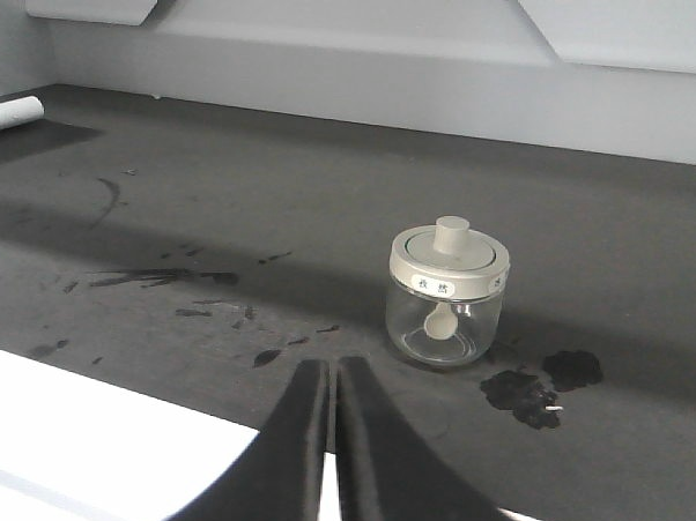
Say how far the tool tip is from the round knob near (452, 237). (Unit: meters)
roughly 0.277 meters
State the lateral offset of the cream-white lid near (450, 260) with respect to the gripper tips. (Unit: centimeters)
7.9 centimeters right
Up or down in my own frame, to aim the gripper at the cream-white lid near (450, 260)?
down
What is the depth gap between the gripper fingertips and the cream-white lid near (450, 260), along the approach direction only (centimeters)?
roughly 25.2 centimeters
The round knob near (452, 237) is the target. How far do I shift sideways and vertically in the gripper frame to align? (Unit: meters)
0.081 meters right, then 0.052 meters down
